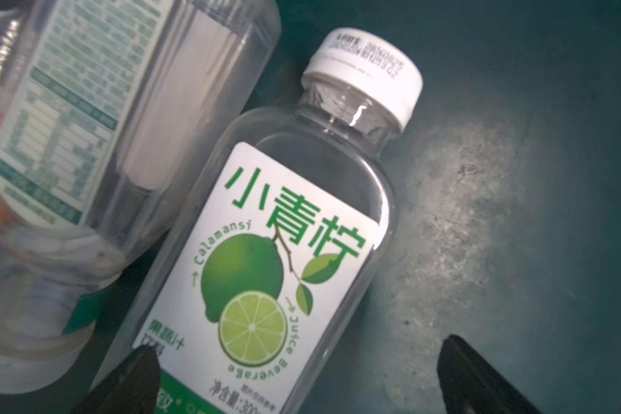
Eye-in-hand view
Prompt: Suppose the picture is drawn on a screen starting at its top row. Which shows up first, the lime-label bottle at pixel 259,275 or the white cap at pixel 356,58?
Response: The white cap.

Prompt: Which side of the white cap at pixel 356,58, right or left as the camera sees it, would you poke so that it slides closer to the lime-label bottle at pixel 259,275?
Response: Right.

